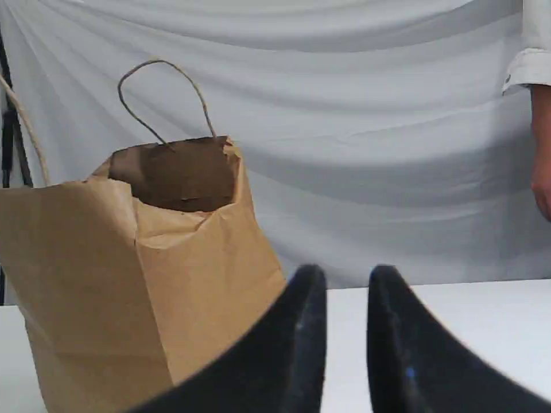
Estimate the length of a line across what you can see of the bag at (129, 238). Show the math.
True size ≈ 20.8 cm
Edges: (9, 280), (250, 196)
Size in the image = sqrt((250 - 9)^2 + (280 - 196)^2) = 255 px
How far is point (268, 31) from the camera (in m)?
1.377
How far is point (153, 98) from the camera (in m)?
1.530
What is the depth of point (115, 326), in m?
0.392
